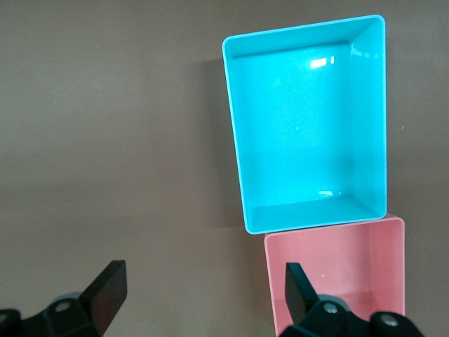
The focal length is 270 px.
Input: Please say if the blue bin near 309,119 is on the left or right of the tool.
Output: right
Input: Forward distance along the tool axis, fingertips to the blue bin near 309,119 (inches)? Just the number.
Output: 14.8
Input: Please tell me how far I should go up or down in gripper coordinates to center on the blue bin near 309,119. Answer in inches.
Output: up by 4.5
